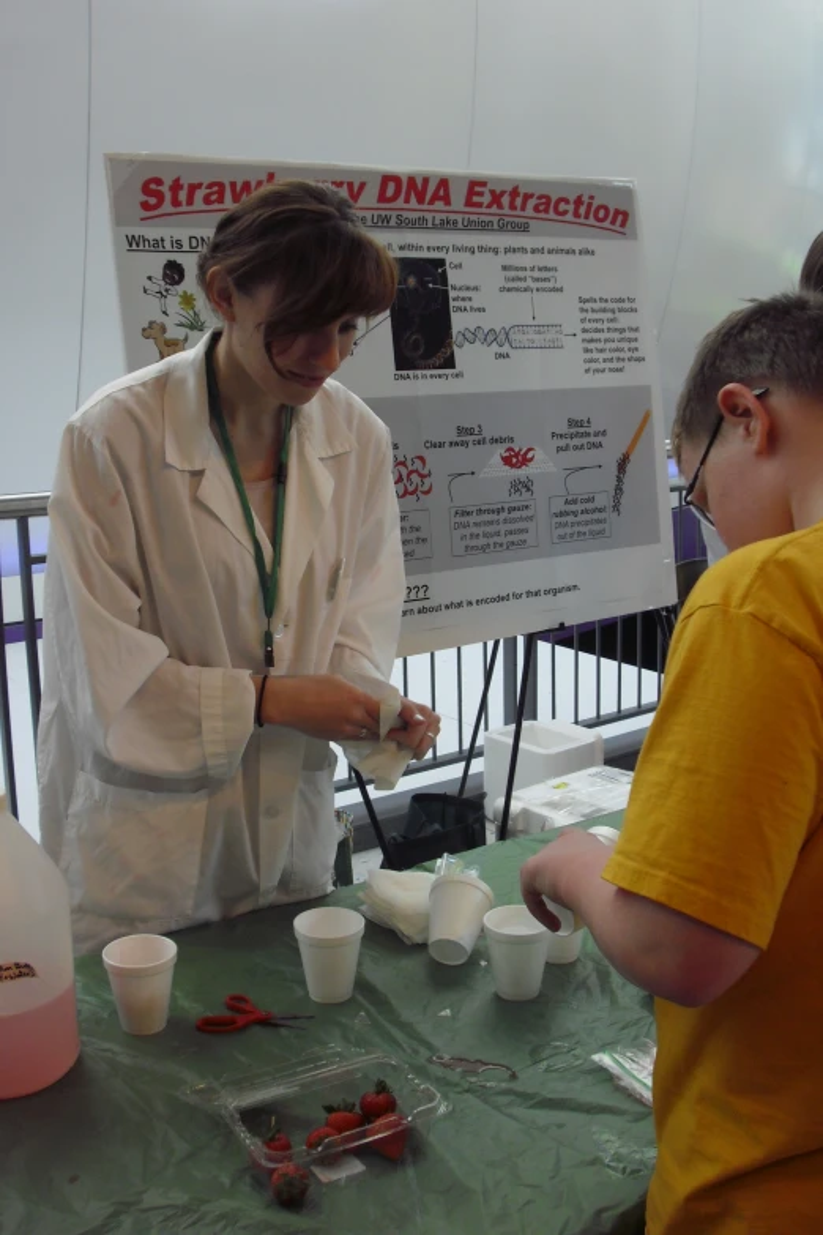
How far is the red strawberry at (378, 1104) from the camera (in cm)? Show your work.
Opposite edges: (359, 1110), (394, 1095)
Actual size ≈ 4.1 cm
Size in the image = √((394 - 359)² + (1110 - 1095)²) = 38 px
Focal length ≈ 1090 px
Depth = focal length · actual size / size in the image = 1090 · 4.1 / 38 = 117.6 cm
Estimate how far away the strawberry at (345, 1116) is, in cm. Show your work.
Opposite edges: (324, 1121), (363, 1121)
Actual size ≈ 4.1 cm
Size in the image = 363 - 324 = 39 px
Depth = focal length · actual size / size in the image = 1090 · 4.1 / 39 = 114.6 cm
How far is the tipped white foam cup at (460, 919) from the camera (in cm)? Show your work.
Opposite edges: (459, 873), (459, 965)
Actual size ≈ 13.2 cm
Size in the image = 965 - 873 = 92 px
Depth = focal length · actual size / size in the image = 1090 · 13.2 / 92 = 156.4 cm
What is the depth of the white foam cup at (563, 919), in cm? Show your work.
Opposite edges: (548, 898), (560, 936)
Actual size ≈ 4.6 cm
Size in the image = √((560 - 548)² + (936 - 898)²) = 40 px
Depth = focal length · actual size / size in the image = 1090 · 4.6 / 40 = 125.3 cm
